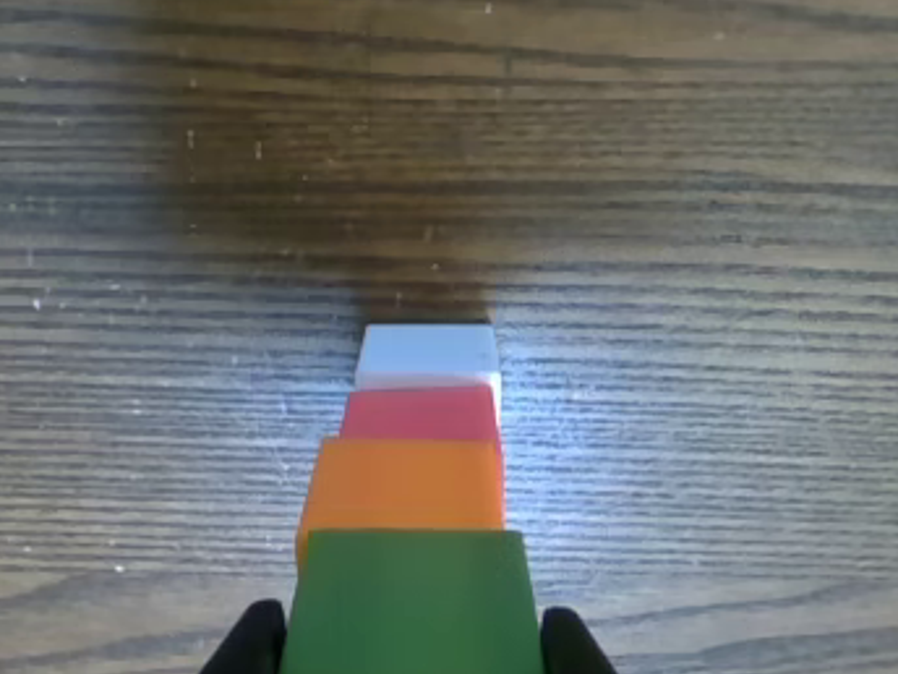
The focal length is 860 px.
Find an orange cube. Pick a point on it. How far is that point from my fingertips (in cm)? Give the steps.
Where the fingertips would meet: pixel (411, 653), depth ~ 9.9 cm
Orange cube: pixel (392, 484), depth ~ 11.4 cm
Ahead = object depth - fingertip depth = 11.4 - 9.9 = 1.5 cm
Right of the fingertips ~ -0.2 cm
Down from the fingertips ~ -1.8 cm
Total distance = sqrt(ahead**2 + right**2 + down**2) = sqrt(1.5**2 + (-0.2)**2 + (-1.8)**2) = 2.4 cm
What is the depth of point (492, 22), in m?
0.152
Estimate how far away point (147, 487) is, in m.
0.191
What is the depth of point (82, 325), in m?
0.176
